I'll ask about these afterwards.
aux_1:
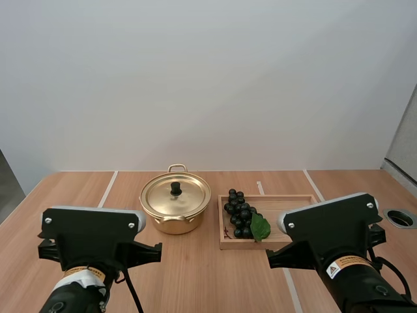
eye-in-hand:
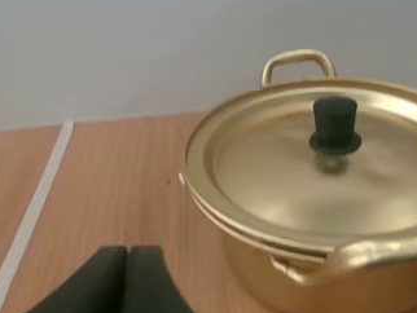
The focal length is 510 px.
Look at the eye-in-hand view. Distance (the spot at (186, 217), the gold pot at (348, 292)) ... 15 centimetres
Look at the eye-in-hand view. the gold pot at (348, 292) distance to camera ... 24 centimetres
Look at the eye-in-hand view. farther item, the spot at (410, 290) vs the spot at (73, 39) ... The spot at (73, 39)
